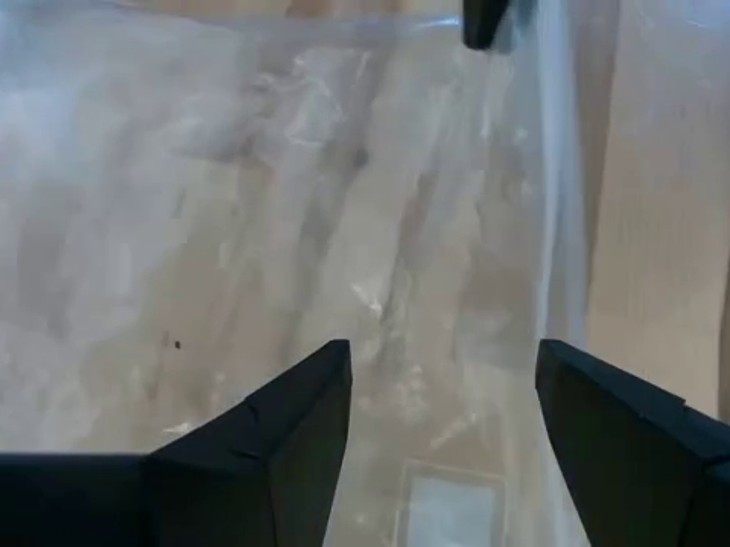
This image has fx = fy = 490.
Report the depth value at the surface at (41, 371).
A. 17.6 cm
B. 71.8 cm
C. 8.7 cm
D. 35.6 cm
A
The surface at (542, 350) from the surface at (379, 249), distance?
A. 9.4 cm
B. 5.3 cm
A
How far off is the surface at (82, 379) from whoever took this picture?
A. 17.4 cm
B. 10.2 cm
A
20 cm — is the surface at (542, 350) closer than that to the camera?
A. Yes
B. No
A
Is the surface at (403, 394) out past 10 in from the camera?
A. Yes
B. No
B
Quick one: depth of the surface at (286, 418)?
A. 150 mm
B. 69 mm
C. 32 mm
B
